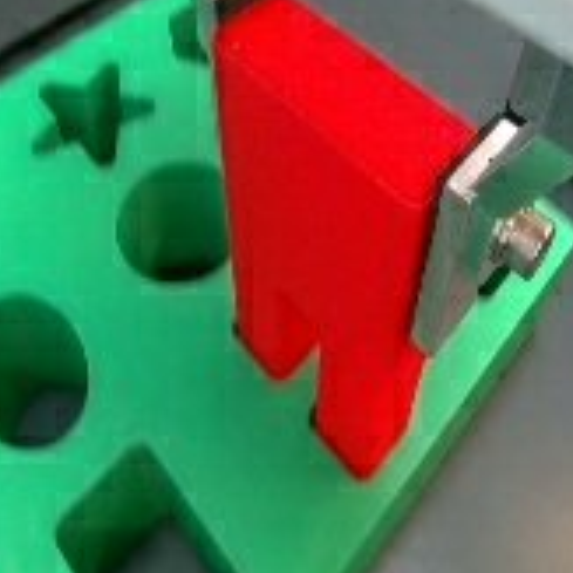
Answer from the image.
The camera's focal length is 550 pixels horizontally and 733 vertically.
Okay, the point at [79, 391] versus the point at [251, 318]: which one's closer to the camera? the point at [251, 318]
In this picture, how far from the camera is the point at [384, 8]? approximately 0.394 m
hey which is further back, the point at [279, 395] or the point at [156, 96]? the point at [156, 96]
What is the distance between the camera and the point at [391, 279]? approximately 0.124 m
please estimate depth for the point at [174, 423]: approximately 0.183 m
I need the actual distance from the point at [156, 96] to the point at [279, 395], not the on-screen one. approximately 0.133 m
